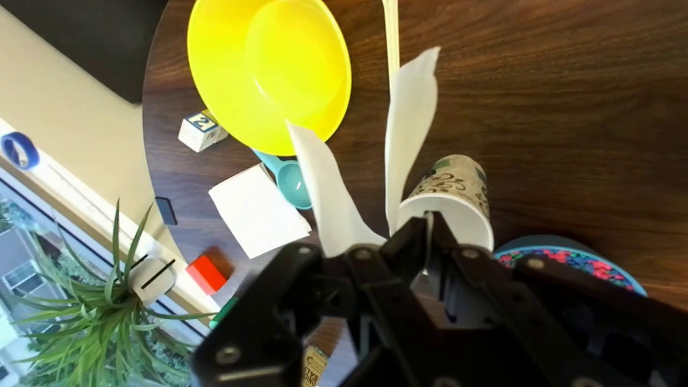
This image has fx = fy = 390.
As far as I can tell, the spot at [310, 85] is 43.6 cm from the camera.
As far as I can tell, the spot at [539, 124] is 37.3 cm from the camera.
As far as I can tell, the spot at [194, 204] is 60.5 cm from the camera.
As far as I can tell, the spot at [306, 67] is 42.8 cm from the camera.
